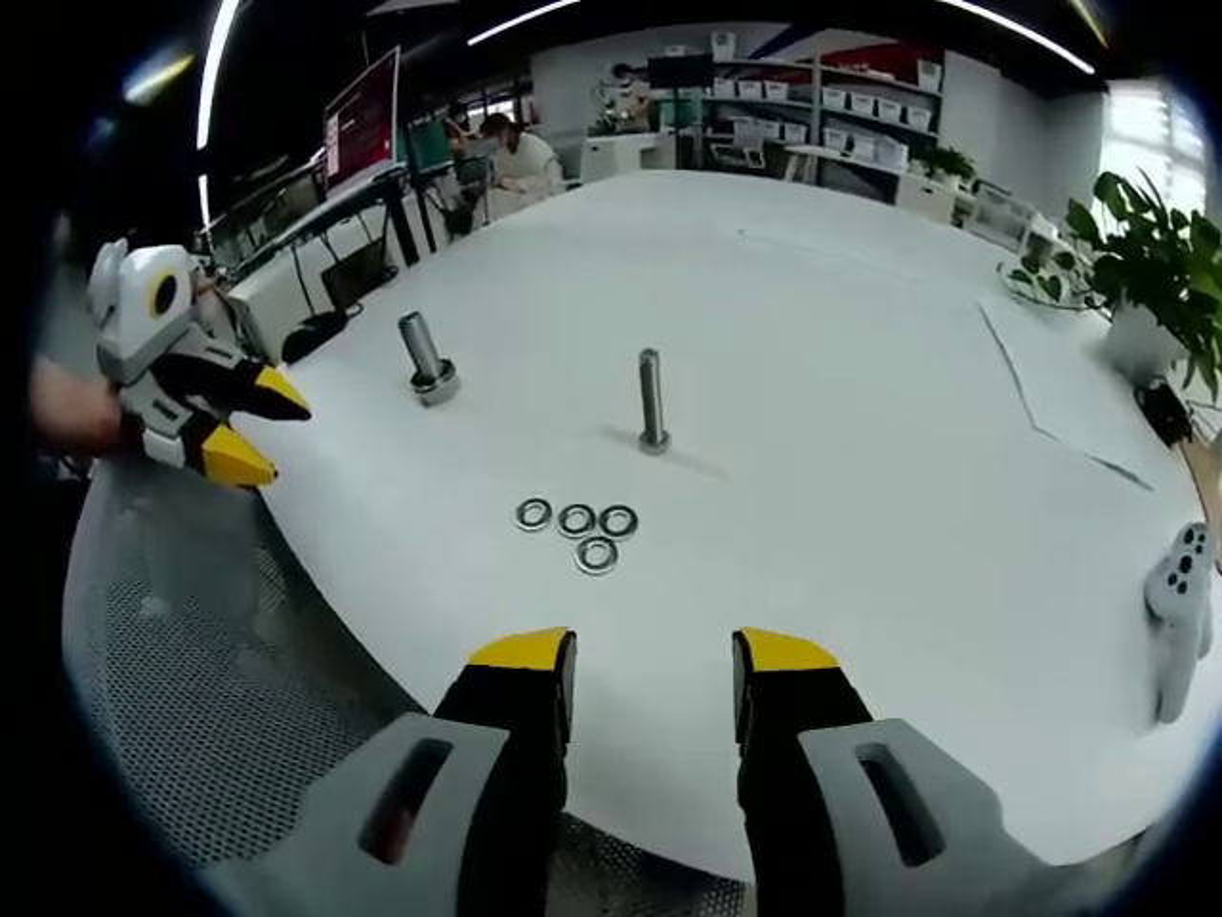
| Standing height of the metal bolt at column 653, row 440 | 6.0 cm. |
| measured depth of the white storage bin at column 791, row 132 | 336.8 cm. |
